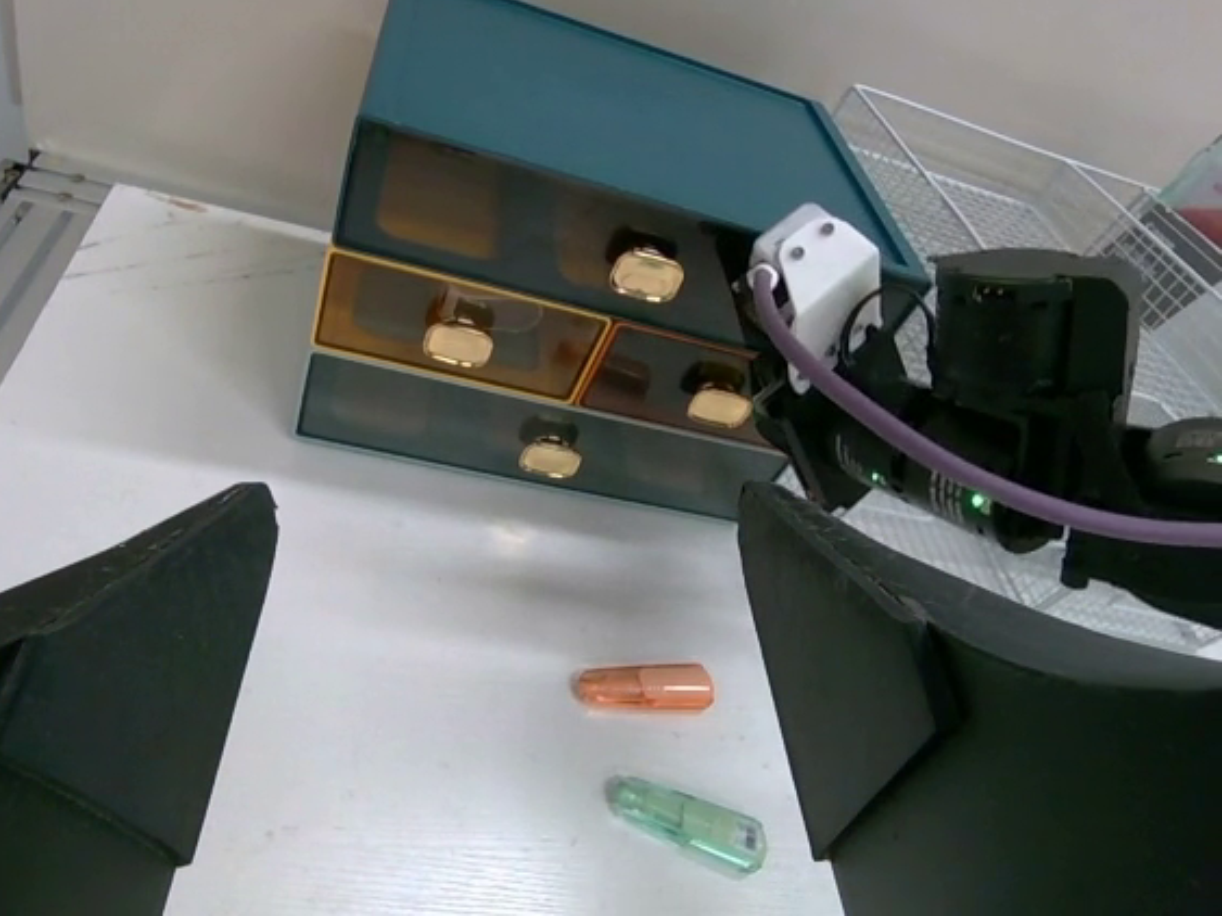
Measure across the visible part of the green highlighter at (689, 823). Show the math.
Real size ≈ 8.9 cm
Edges: (605, 790), (764, 854)
Size in the image = √((764 − 605)² + (854 − 790)²) = 171 px
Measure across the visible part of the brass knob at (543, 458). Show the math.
Real size ≈ 3.9 cm
Edges: (519, 458), (580, 458)
Size in the image = 580 − 519 = 61 px
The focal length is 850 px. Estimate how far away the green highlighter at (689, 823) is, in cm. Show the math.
Distance from the camera = focal length × real size / size in the image = 850 × 8.9 / 171 = 44.2 cm
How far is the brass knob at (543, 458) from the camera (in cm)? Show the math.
Distance from the camera = focal length × real size / size in the image = 850 × 3.9 / 61 = 54.3 cm
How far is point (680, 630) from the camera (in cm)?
54.2
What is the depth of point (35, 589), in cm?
9.6
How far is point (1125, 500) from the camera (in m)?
0.309
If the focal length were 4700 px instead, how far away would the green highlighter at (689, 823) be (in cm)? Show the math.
Distance from the camera = focal length × real size / size in the image = 4700 × 8.9 / 171 = 244.6 cm
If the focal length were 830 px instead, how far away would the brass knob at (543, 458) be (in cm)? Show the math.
Distance from the camera = focal length × real size / size in the image = 830 × 3.9 / 61 = 53.1 cm
